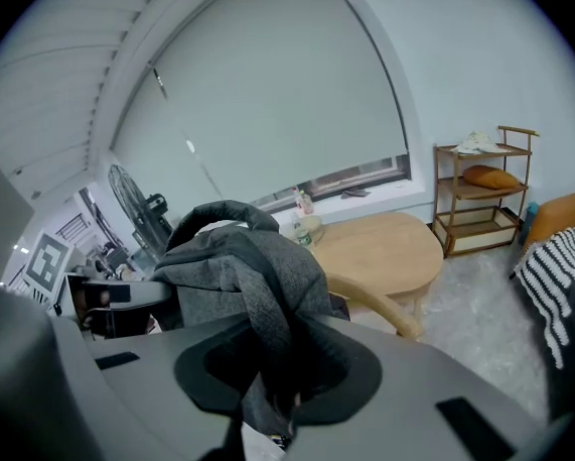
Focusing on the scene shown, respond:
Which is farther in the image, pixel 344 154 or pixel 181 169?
pixel 181 169

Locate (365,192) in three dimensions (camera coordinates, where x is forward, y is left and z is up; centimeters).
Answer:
(133.5, -71.9, 35.6)

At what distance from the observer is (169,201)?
6.582ft

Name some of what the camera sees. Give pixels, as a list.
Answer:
- bag (239, 269)

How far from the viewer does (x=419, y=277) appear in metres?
0.434

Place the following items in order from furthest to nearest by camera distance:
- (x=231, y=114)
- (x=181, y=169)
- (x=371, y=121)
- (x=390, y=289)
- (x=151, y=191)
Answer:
(x=151, y=191) > (x=181, y=169) > (x=231, y=114) > (x=371, y=121) > (x=390, y=289)

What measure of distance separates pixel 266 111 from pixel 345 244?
125.5 centimetres

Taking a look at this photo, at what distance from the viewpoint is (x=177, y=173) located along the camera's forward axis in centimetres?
169.1

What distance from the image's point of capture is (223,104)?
1.150 meters

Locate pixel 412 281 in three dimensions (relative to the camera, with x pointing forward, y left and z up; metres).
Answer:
(0.437, -0.434, -0.172)

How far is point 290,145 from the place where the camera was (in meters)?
1.266

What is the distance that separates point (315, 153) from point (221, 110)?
999 millimetres

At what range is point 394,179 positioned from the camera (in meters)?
1.303

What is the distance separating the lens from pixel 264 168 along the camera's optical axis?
144.1 cm

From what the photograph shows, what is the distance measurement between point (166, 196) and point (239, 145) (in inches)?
60.74

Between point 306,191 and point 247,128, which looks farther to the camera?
point 306,191

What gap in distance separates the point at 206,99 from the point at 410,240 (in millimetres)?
1954

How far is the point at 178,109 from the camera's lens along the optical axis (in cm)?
121.5
